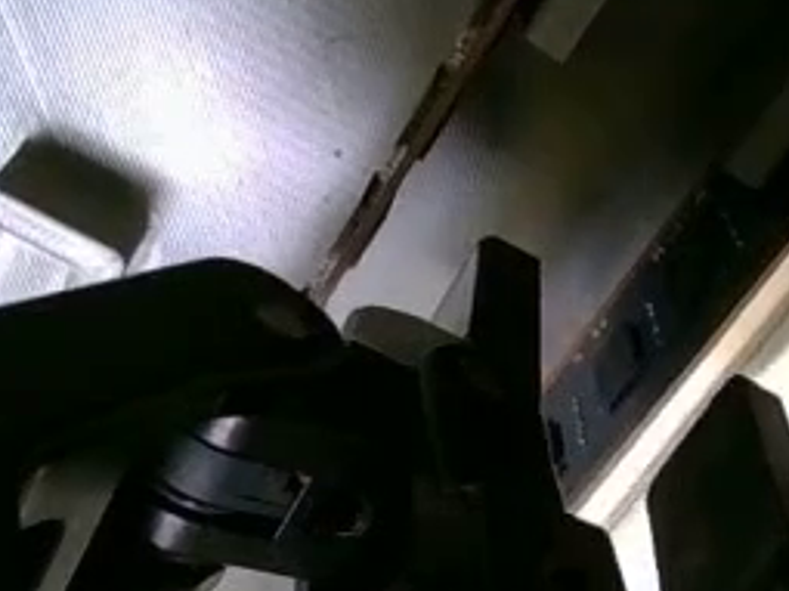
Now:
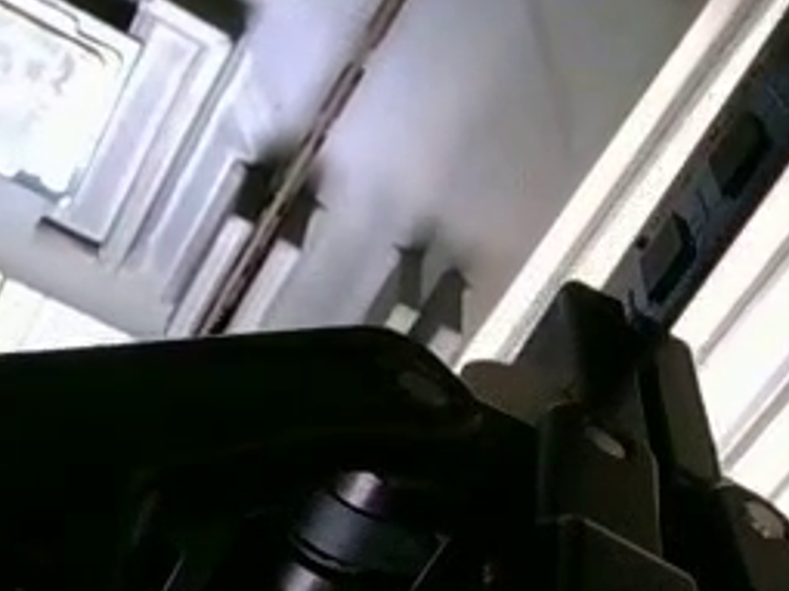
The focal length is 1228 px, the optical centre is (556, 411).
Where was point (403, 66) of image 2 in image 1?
[389, 275]
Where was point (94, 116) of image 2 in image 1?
out of view
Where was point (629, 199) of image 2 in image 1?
hidden
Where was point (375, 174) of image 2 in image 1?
hidden
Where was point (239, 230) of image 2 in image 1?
hidden
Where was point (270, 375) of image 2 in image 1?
on the gripper
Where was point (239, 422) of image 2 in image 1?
on the gripper
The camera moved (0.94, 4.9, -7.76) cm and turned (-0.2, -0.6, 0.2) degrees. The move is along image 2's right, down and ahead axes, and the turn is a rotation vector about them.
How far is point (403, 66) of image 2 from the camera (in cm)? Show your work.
Same point in image 1: (389, 275)
Lens distortion: small
Corrected for the turn = (389, 275) rotated by (0.2, 0.6, -0.2) degrees = (402, 271)
Shift in y = 271 - 66 = 205 px
Pixels from centre = 271 - 411 = -140 px
Depth = (focal length * move down - pixels from centre * move ahead) / shift = (1228 * 4.9 - (-140) * (-7.76)) / 205 = (6017.2 - 1086.4) / 205 = 4930.8 / 205 = 24.1 cm
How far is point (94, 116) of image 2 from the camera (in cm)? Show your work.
Same point in image 1: out of view, so can't triangulate
Estimated depth ≈ 22.8 cm
